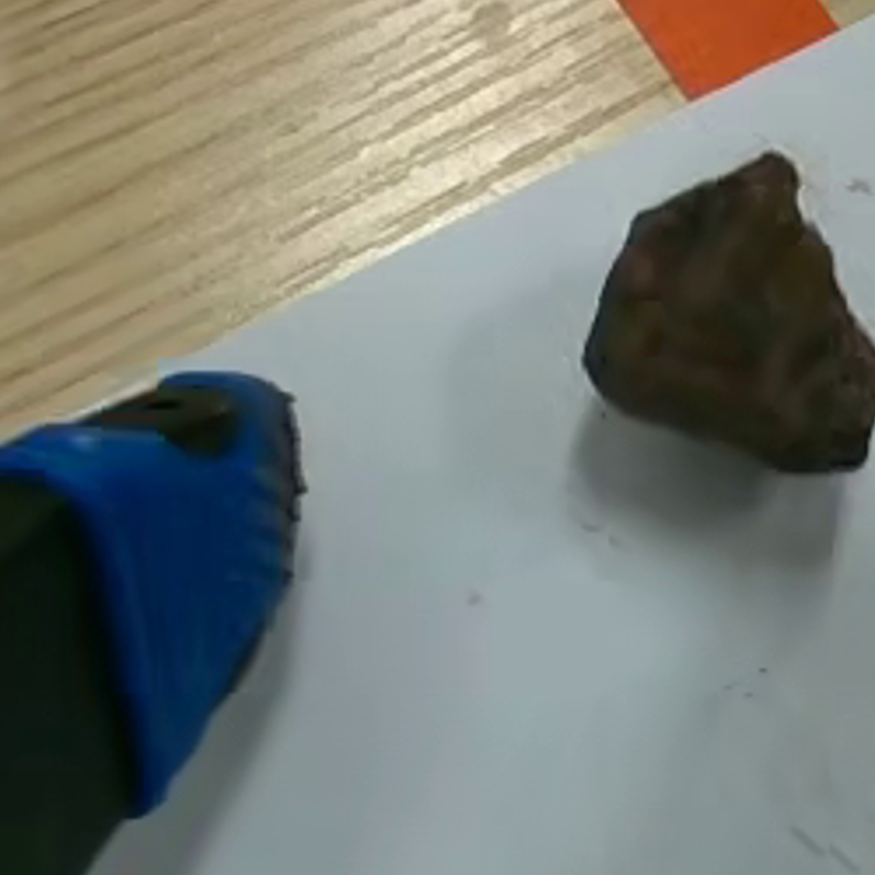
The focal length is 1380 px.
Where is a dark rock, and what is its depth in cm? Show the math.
Position in the image: (726, 334)
Edge pixels: (659, 203), (785, 469)
Span in the image = √((785 - 659)² + (469 - 203)²) = 294 px
True span ≈ 2.6 cm
Depth = focal length × true span / span in the image = 1380 × 2.6 / 294 = 12.2 cm
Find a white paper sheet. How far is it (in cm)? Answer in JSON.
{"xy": [680, 852], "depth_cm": 11.8}
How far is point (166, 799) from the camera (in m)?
0.113
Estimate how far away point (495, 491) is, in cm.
12.6
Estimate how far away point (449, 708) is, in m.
0.119
